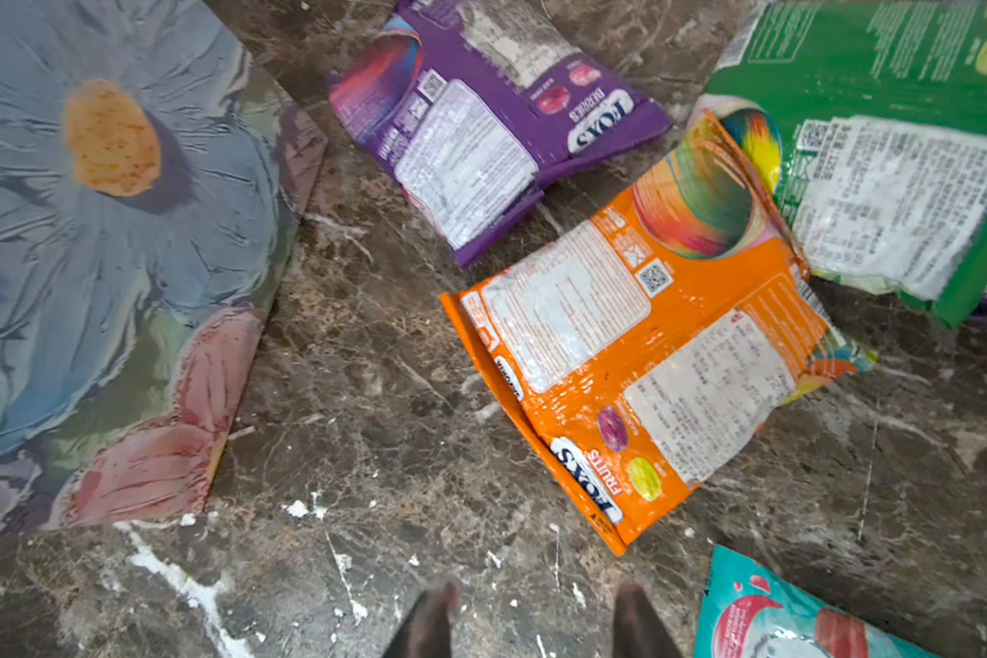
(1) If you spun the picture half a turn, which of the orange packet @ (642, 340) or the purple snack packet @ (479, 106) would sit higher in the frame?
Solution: the orange packet
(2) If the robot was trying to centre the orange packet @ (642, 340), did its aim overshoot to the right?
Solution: no
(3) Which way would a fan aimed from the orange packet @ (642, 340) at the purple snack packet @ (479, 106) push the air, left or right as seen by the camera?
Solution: left
